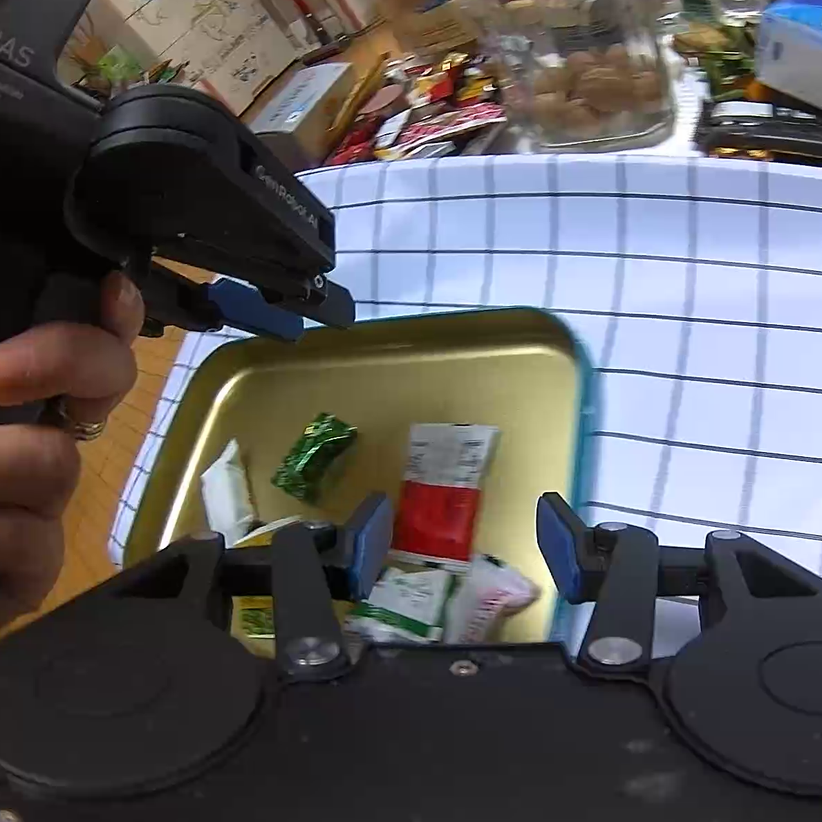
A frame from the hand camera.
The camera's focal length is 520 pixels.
Operator: A caption banner slides in from one edge of the photo. From which edge, bottom or top, must it come to cover the green foil candy located at (x=314, y=456) before the green-and-white packet located at (x=413, y=598)?
A) top
B) bottom
Robot: A)
Operator: From the camera's spot, on which side of the red-and-white sachet located at (x=448, y=484) should I tell someone to look for the white packet located at (x=227, y=491), right or left?
A) left
B) right
Robot: A)
Operator: If the red-and-white sachet located at (x=448, y=484)'s image x-coordinate (increasing rightward) were mistakenly reported using the white packet located at (x=227, y=491)'s, would the value be too small or too large?
A) too small
B) too large
Robot: A)
